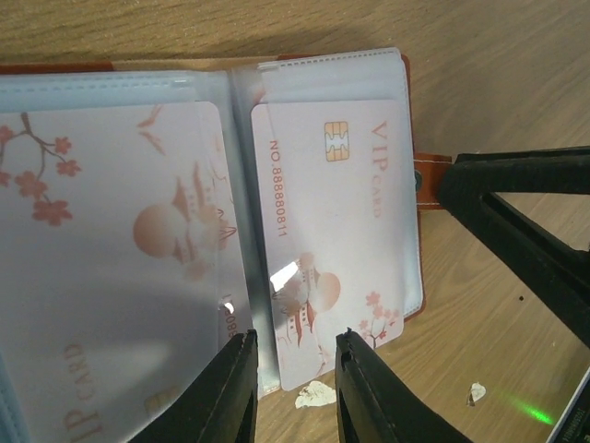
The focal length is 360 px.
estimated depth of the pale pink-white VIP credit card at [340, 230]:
11 cm
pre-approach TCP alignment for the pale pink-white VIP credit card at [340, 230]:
right: 1 cm, up: 2 cm
